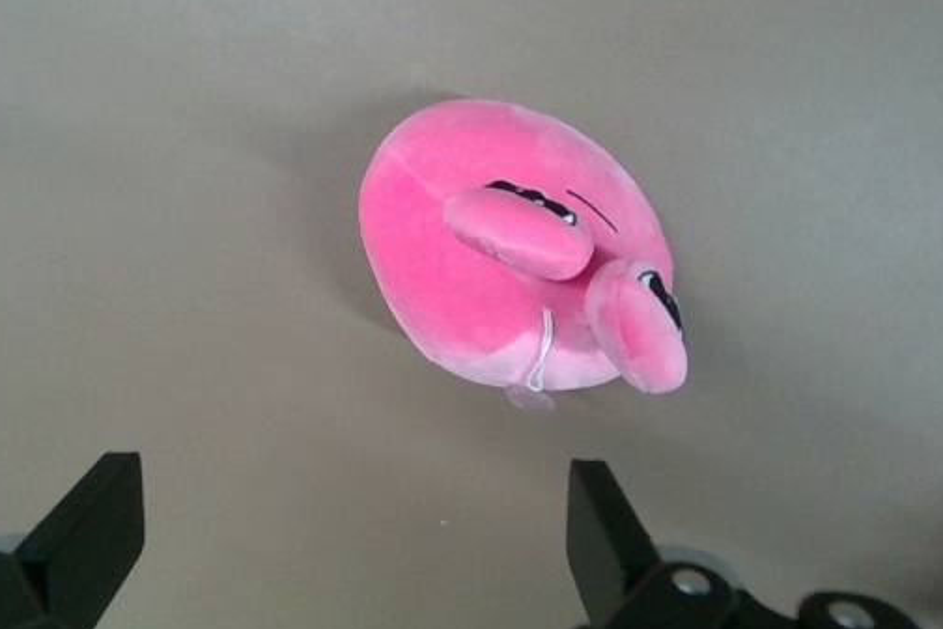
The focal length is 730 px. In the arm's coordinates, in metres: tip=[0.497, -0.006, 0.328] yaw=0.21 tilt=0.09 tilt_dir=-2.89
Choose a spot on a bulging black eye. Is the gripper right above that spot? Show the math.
Bulging black eye: pixel (650, 279)
Going straight down, the gripper lands at: (416, 317)
Gap right in the image ≈ 0.104 m
Gap up in the image ≈ 0.026 m
Image right, in the arm's axes = (cos(yaw), sin(yaw)) = (cos(0.21), sin(0.21)) = (0.978, 0.208)
Image up, in the arm's axes = (-sin(yaw), cos(yaw)) = (-0.208, 0.978)
Move = gap right × image right + gap up × image up = 0.104 × (0.978, 0.208) + 0.026 × (-0.208, 0.978) = (0.096, 0.047) m
Target = tip + move = (0.497, -0.006) + (0.096, 0.047) = (0.593, 0.041) m
Distance to move = √(0.096² + 0.047²) = 0.107 m
Lined up (within 0.02 m)? 0.107 ≥ 0.02, so no
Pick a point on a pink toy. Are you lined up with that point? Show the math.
Pink toy: pixel (518, 251)
Going straight down, the gripper lands at: (416, 317)
Gap right in the image ≈ 0.046 m
Gap up in the image ≈ 0.041 m
Image right, in the arm's axes = (cos(yaw), sin(yaw)) = (cos(0.21), sin(0.21)) = (0.978, 0.208)
Image up, in the arm's axes = (-sin(yaw), cos(yaw)) = (-0.208, 0.978)
Move = gap right × image right + gap up × image up = 0.046 × (0.978, 0.208) + 0.041 × (-0.208, 0.978) = (0.036, 0.050) m
Target = tip + move = (0.497, -0.006) + (0.036, 0.050) = (0.533, 0.044) m
Distance to move = √(0.036² + 0.050²) = 0.062 m
Lined up (within 0.02 m)? 0.062 ≥ 0.02, so no
